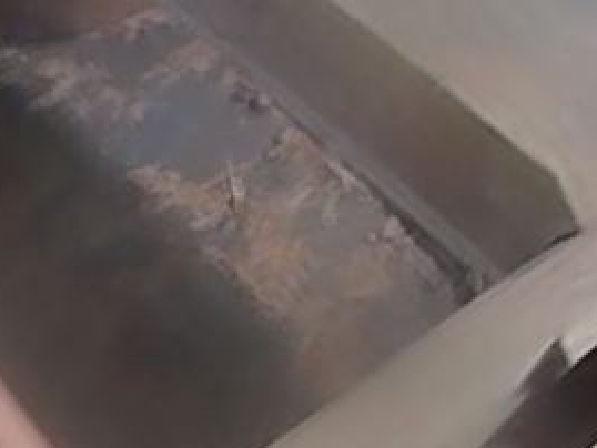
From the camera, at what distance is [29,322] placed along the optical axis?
1298 millimetres

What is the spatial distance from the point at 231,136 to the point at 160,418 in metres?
0.36

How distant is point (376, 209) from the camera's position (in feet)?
4.52

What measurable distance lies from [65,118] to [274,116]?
238 mm

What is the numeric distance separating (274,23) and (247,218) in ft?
0.99

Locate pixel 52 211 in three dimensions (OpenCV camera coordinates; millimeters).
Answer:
(-259, -12, 1308)

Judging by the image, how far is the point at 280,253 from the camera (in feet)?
4.42

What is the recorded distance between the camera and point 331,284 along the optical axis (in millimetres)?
1328

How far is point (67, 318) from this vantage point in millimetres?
1272

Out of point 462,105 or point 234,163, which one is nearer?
point 462,105

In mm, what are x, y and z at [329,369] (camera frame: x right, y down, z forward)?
(30, 142, 1251)

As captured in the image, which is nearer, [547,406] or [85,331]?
[547,406]

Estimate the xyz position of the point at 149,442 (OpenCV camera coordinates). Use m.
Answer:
(-0.144, 0.211, 1.226)

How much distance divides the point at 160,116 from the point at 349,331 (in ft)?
1.11

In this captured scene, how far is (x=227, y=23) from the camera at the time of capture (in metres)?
1.16

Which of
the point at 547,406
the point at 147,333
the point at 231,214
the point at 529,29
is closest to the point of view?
the point at 547,406

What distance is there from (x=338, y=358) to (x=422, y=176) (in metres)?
0.28

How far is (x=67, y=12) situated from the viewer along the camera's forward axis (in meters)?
1.44

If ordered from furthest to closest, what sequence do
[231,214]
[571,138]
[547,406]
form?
[231,214] > [571,138] > [547,406]

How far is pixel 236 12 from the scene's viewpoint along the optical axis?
1.15 metres

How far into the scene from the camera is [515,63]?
3.413 ft

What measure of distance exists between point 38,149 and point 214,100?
221 mm

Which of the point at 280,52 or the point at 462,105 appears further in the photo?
the point at 280,52
